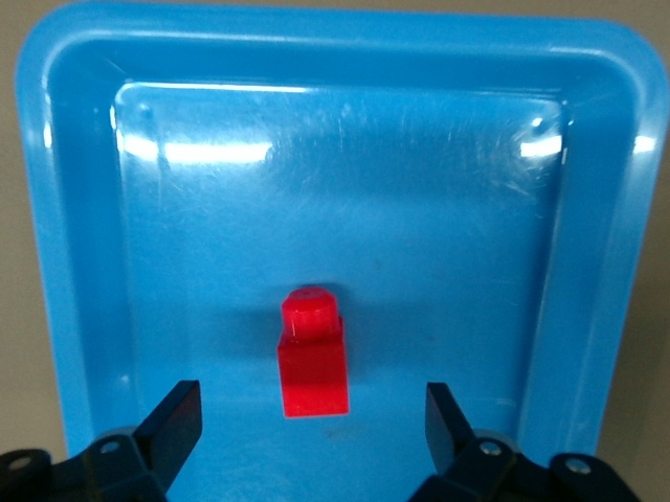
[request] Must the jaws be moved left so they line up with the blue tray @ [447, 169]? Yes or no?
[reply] no
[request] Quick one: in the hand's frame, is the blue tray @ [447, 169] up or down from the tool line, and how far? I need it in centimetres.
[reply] You'd move 10.0 cm up.
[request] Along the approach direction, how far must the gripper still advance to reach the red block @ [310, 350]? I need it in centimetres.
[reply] 1.9 cm forward.
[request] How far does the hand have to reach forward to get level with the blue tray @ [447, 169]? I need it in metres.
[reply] The blue tray @ [447, 169]: 0.040 m.
